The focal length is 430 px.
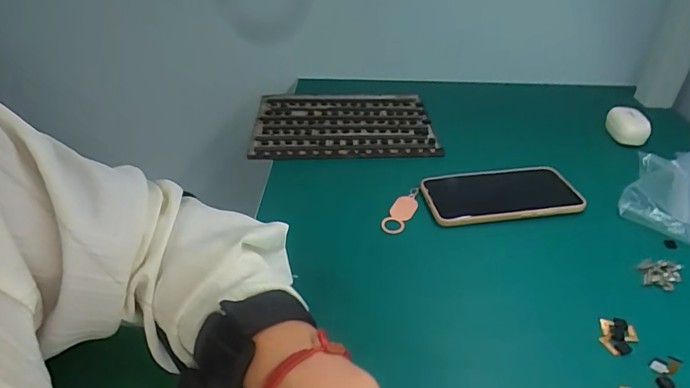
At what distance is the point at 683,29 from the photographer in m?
0.620

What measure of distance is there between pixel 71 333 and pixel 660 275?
45.8cm

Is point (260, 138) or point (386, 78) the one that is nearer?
point (260, 138)

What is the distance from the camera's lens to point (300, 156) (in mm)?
541

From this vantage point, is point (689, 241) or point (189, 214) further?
point (689, 241)

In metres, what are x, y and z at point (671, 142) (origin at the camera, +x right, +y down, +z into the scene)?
(0.535, -0.085, 0.708)

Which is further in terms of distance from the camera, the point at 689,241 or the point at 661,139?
the point at 661,139

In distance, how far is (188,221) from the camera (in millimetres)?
281

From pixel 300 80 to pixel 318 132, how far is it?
19.9cm

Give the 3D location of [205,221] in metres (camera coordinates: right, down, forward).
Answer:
(-0.091, 0.018, 0.281)

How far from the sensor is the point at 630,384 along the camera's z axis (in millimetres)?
307

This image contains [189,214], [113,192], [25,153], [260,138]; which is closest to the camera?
[25,153]

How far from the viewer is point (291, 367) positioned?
0.199m

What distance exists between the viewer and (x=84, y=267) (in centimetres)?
23.2

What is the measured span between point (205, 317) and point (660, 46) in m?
0.744

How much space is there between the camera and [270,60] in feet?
2.411

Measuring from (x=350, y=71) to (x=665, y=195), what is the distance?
17.45 inches

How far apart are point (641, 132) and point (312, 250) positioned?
1.535ft

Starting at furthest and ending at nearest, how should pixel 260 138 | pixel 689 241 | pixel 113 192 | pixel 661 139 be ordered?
pixel 661 139 → pixel 260 138 → pixel 689 241 → pixel 113 192

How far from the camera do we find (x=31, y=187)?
0.730 feet

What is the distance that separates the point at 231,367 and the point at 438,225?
0.910ft

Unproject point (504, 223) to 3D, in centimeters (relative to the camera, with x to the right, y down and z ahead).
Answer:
(16.2, 3.0, 44.0)

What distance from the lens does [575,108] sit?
64.2 centimetres
